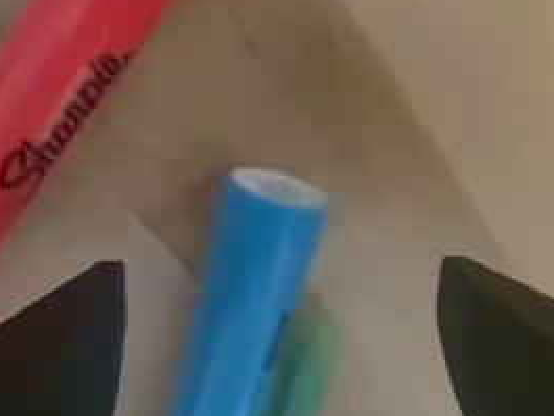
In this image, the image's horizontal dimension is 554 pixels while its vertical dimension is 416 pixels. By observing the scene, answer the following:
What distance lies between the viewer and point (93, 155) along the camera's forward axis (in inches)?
4.61

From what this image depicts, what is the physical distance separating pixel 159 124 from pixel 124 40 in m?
0.02

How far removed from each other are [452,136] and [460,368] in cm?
4.6

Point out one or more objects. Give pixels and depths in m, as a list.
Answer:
- blue marker (233, 343): 0.118 m
- red marker (72, 95): 0.096 m

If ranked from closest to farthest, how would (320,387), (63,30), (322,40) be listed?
(63,30) < (322,40) < (320,387)

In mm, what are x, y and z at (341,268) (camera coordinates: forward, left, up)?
(135, -12, -12)

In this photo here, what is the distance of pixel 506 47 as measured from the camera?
124 mm

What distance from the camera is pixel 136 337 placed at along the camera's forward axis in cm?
13.2

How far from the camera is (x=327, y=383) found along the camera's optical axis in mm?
143

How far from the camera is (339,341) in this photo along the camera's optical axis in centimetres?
14.1

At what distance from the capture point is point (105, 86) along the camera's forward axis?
0.324 ft

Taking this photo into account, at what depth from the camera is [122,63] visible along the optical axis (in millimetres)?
98

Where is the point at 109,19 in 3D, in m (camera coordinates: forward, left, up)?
(0.093, 0.024, 0.027)

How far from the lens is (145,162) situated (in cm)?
11.9

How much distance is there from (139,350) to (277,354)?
29mm

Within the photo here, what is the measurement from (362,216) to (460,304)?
1.38 inches

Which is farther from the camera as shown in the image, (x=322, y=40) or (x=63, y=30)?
(x=322, y=40)

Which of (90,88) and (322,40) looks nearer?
(90,88)
